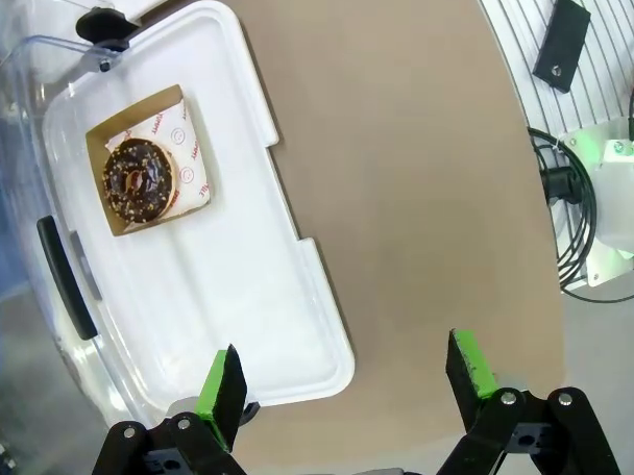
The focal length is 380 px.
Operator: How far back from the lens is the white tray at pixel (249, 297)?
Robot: Roughly 0.412 m
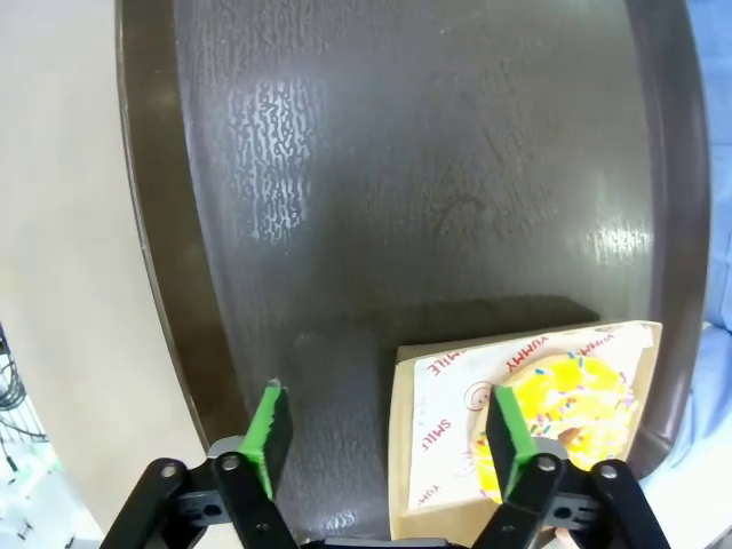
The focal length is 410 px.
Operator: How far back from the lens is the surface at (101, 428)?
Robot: Roughly 0.393 m
